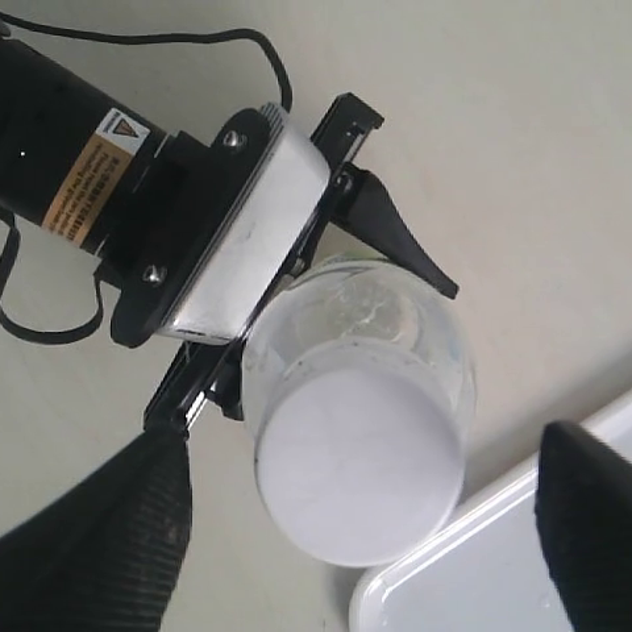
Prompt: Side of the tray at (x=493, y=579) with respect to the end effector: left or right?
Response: right

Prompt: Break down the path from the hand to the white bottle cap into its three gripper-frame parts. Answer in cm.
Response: left: 0.2 cm, then up: 0.5 cm, then back: 0.4 cm

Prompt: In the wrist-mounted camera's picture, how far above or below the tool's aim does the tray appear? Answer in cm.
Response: down: 18.1 cm

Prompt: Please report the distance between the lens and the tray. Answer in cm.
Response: 33.4 cm

